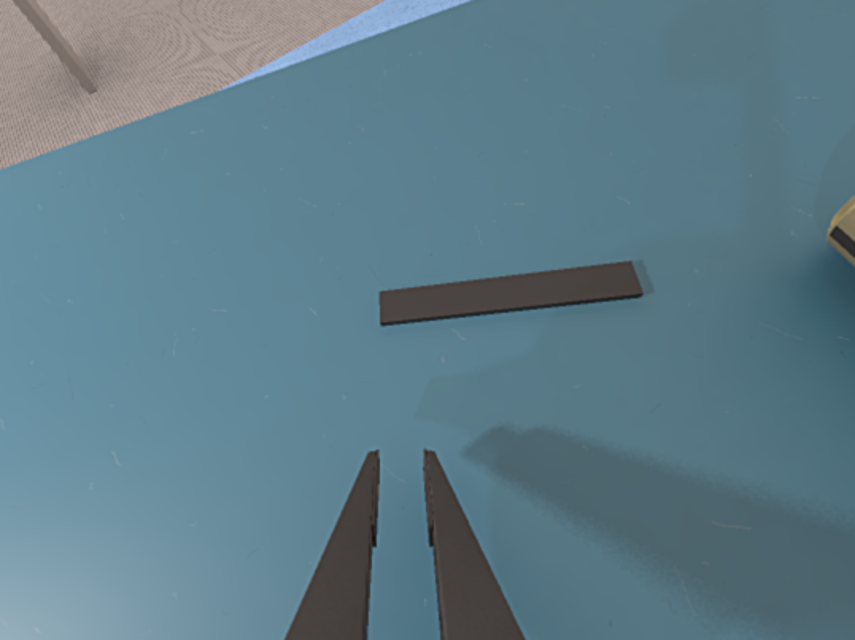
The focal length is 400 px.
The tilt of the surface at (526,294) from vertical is 90°.
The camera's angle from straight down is 32°.
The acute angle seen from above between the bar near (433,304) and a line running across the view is 4°.
